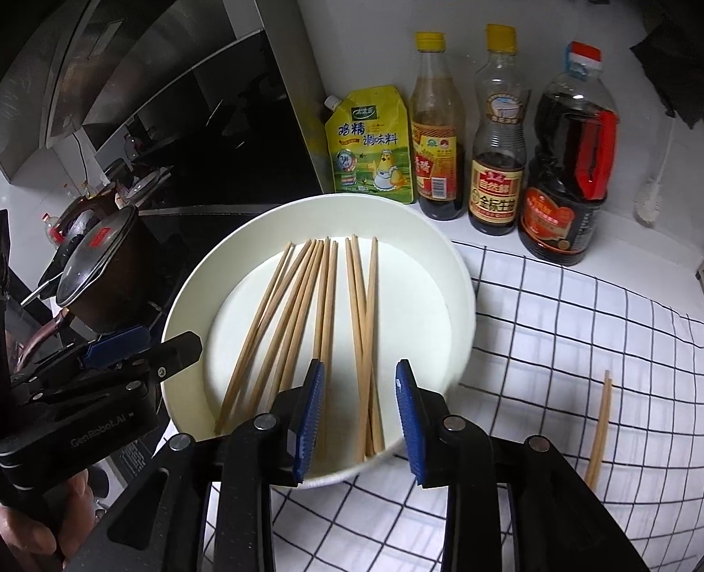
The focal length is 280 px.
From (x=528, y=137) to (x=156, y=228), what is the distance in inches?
31.75

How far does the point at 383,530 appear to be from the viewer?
0.162 m

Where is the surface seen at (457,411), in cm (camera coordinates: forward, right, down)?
(21.3, 9.0, 10.6)

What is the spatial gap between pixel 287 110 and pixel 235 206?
260 mm

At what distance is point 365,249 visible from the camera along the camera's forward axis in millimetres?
321

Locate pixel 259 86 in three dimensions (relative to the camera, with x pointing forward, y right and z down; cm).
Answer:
(28.6, -12.0, -26.0)

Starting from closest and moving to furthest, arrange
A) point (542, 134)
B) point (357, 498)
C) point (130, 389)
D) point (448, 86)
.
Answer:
1. point (130, 389)
2. point (357, 498)
3. point (542, 134)
4. point (448, 86)

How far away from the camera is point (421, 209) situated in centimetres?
38.0

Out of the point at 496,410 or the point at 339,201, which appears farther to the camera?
the point at 339,201

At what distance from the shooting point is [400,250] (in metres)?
0.306

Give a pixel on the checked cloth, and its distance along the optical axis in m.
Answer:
(564, 313), 0.235 m

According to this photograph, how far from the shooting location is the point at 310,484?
0.133 m

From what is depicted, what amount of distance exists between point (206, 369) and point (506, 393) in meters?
0.300

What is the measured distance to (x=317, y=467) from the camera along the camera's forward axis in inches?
7.34

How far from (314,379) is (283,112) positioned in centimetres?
34.3

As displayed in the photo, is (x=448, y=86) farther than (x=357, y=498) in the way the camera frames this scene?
Yes

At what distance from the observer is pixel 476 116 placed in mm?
263

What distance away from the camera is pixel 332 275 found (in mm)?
303
